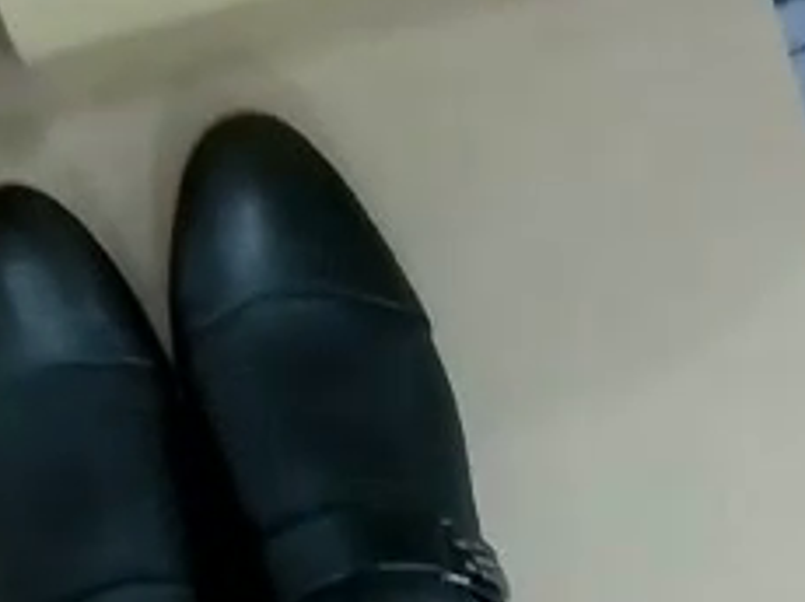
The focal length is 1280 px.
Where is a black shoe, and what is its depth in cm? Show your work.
Position in the image: (299, 327)
Endpoints: (263, 545), (469, 491)
Size in pixels = √((469 - 263)² + (545 - 491)²) = 213 px
Actual size ≈ 6.3 cm
Depth = focal length · actual size / size in pixels = 1280 · 6.3 / 213 = 37.9 cm
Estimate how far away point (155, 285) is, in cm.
42.8
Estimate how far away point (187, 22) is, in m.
0.416
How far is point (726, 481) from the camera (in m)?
0.427
